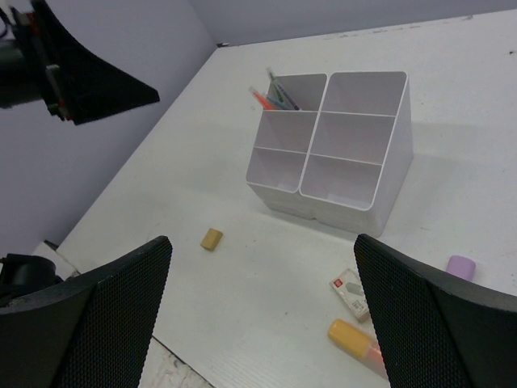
When you look at this picture and think about how far things are from the camera, which would you say is nearer, the organizer or the orange marker at 264,103?
The organizer.
10 cm wide hole, the organizer pass or not
Write 1 for yes and 0 for no.
0
